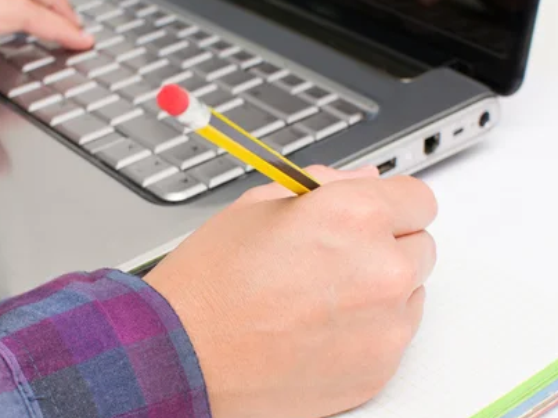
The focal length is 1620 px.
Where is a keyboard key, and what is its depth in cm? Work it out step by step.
Location: (280, 103)
Opposite edges: (245, 92), (312, 114)
Apparent size = √((312 − 245)² + (114 − 92)²) = 71 px
Actual size ≈ 2.9 cm
Distance = focal length × actual size / apparent size = 1620 × 2.9 / 71 = 66.2 cm
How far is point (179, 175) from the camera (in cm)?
62.7
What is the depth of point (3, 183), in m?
0.638
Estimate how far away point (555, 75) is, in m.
0.750
